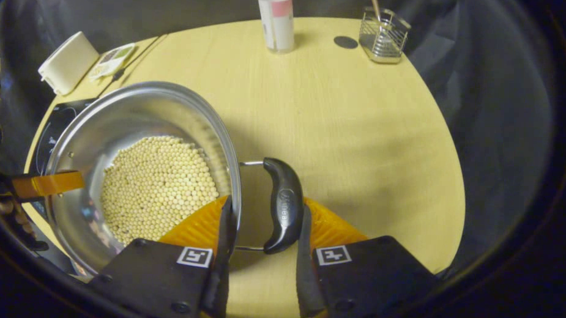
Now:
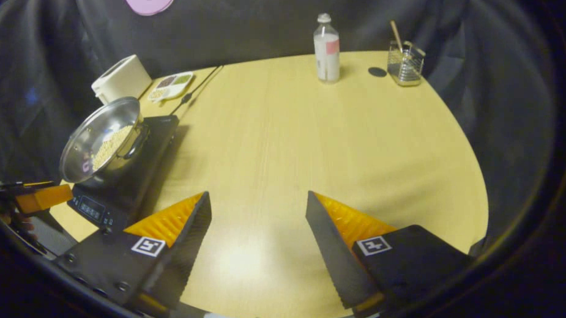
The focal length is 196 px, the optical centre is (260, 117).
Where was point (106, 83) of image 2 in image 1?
[49, 65]
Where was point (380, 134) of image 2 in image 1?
[335, 125]
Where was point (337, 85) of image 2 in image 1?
[290, 56]
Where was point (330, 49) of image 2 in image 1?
[278, 11]
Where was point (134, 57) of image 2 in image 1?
[80, 34]
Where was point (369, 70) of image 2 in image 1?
[336, 39]
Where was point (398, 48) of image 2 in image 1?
[374, 15]
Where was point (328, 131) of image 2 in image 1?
[264, 117]
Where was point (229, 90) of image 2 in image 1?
[165, 64]
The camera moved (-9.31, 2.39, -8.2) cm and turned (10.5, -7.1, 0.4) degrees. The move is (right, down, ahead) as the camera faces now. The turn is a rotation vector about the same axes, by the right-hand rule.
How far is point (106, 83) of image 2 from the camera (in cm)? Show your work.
Same point in image 1: (49, 65)
Lens distortion: too large to triangulate
Estimated depth ≈ 50.7 cm
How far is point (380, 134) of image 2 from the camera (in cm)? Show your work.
Same point in image 1: (335, 125)
Lens distortion: too large to triangulate
Estimated depth ≈ 33.5 cm
